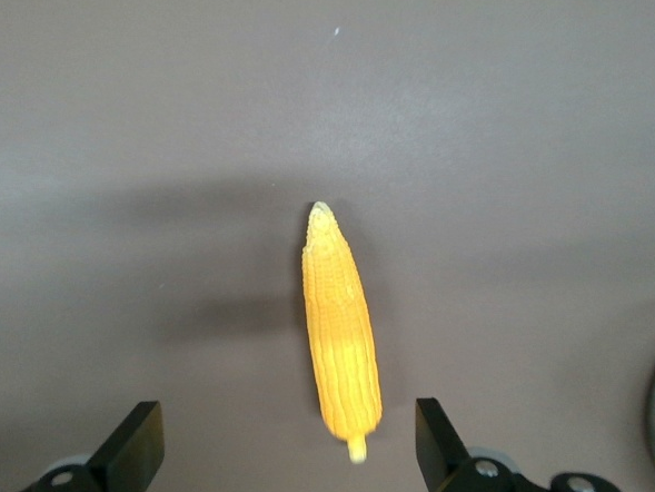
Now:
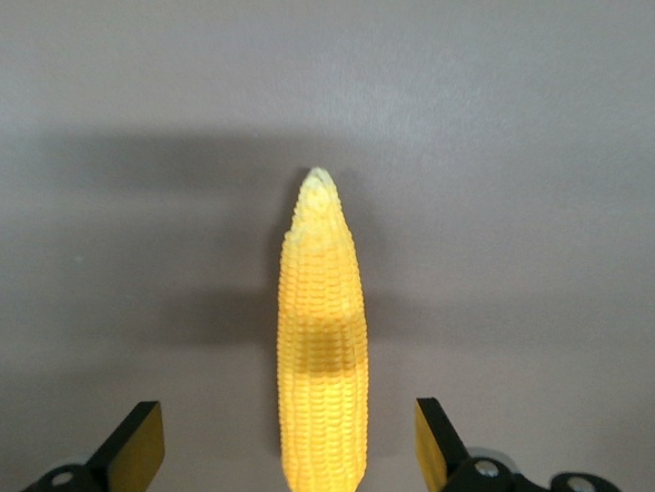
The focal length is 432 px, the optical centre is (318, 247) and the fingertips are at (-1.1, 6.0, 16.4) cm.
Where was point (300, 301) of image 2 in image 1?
[318, 291]
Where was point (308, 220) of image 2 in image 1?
[317, 237]
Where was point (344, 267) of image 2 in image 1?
[345, 265]
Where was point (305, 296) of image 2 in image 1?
[321, 287]
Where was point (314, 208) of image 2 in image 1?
[319, 228]
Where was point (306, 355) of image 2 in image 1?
[327, 328]
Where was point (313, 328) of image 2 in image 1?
[329, 309]
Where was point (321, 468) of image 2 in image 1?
[349, 408]
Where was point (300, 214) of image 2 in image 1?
[311, 233]
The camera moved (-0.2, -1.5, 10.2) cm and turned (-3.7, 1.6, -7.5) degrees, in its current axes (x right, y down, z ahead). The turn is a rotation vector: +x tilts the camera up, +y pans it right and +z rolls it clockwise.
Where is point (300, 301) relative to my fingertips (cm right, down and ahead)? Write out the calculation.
Same point in image 1: (318, 291)
Lens distortion: small
Without the rotation = (318, 291) rotated by (3.7, -1.6, 7.5) degrees = (302, 262)
Disparity in y = 262 - 301 = -39 px
Pixels from centre = 262 - 247 = 15 px
Depth = (focal length * move down - pixels from centre * move ahead) / disparity = (432 * (-1.5) - 15 * 10.2) / (-39) = (-648 - 153) / (-39) = -801 / (-39) = 20.5 cm
Right of the camera = (x - centre x) * depth / focal length = (300 - 318) * 20.5 / 432 = -0.9 cm
Down from the camera = (y - centre y) * depth / focal length = (301 - 247) * 20.5 / 432 = 2.6 cm
Offset = (right, down, depth) - fingertips = (-0.9, 2.6, 20.5) - (-1.1, 6.0, 16.4) = (0.2, -3.4, 4.1) cm
If I closed now, would that point be between the fingertips? no
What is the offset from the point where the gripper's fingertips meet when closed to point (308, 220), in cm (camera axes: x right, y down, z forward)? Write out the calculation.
Same point in image 1: (317, 237)
Lens distortion: small
Without the rotation = (317, 237) rotated by (3.7, -1.6, 7.5) degrees = (308, 208)
Disparity in y = 208 - 220 = -12 px
Pixels from centre = 208 - 247 = -39 px
Depth = (focal length * move down - pixels from centre * move ahead) / disparity = (432 * (-1.5) - (-39) * 10.2) / (-12) = (-648 - (-397.8)) / (-12) = -250.2 / (-12) = 20.8 cm
Right of the camera = (x - centre x) * depth / focal length = (308 - 318) * 20.8 / 432 = -0.5 cm
Down from the camera = (y - centre y) * depth / focal length = (220 - 247) * 20.8 / 432 = -1.3 cm
Offset = (right, down, depth) - fingertips = (-0.5, -1.3, 20.8) - (-1.1, 6.0, 16.4) = (0.6, -7.3, 4.4) cm
If I closed now, would that point be between the fingertips? no
